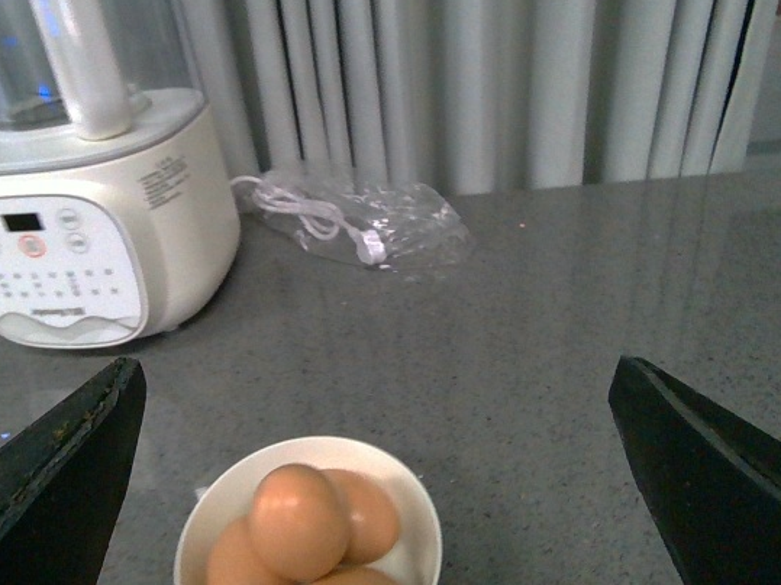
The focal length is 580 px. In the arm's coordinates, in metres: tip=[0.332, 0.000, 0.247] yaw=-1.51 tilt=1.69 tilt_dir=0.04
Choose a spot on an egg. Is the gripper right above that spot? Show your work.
Egg: at (299, 520)
Spot straight below the gripper: below the picture
Offset right in the picture ≈ -0.035 m
Offset up in the picture ≈ 0.085 m
Picture right, in the arm's axes = (cos(yaw), sin(yaw)) = (cos(-1.51), sin(-1.51)) = (0.061, -0.998)
Picture up, in the arm's axes = (-sin(yaw), cos(yaw)) = (0.998, 0.061)
Move = offset right × picture right + offset up × picture up = -0.035 × (0.061, -0.998) + 0.085 × (0.998, 0.061) = (0.083, 0.040) m
Goal = tip + move = (0.332, 0.000) + (0.083, 0.040) = (0.415, 0.040) m
Distance to move = √(0.083² + 0.040²) = 0.092 m
Lined up (within 0.02 m)? 0.092 ≥ 0.02, so no
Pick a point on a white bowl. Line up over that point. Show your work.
White bowl: at (415, 559)
Spot straight below the gripper: below the picture
Offset right in the picture ≈ 0.010 m
Offset up in the picture ≈ 0.102 m
Picture right, in the arm's axes = (cos(yaw), sin(yaw)) = (cos(-1.51), sin(-1.51)) = (0.061, -0.998)
Picture up, in the arm's axes = (-sin(yaw), cos(yaw)) = (0.998, 0.061)
Move = offset right × picture right + offset up × picture up = 0.010 × (0.061, -0.998) + 0.102 × (0.998, 0.061) = (0.102, -0.004) m
Goal = tip + move = (0.332, 0.000) + (0.102, -0.004) = (0.434, -0.004) m
Distance to move = √(0.102² + (-0.004)²) = 0.102 m
Lined up already (within 0.02 m)? 0.102 ≥ 0.02, so no
